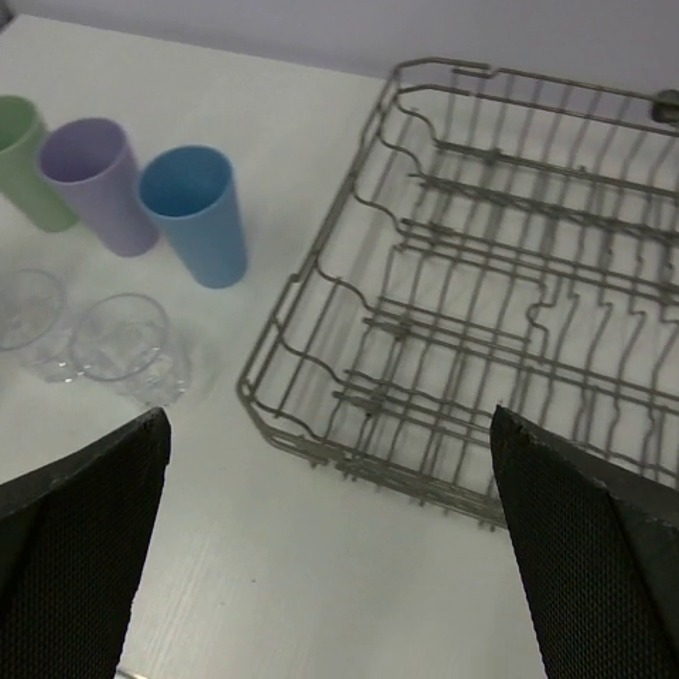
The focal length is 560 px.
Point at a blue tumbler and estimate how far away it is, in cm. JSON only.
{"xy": [186, 191], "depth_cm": 53.2}
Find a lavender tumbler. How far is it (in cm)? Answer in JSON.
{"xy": [85, 159], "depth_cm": 55.5}
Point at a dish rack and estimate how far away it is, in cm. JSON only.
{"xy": [553, 248], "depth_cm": 56.9}
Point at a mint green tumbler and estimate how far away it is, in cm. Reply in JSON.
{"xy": [0, 133], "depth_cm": 57.5}
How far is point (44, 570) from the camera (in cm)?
8.5
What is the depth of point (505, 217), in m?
0.591
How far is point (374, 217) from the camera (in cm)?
60.6
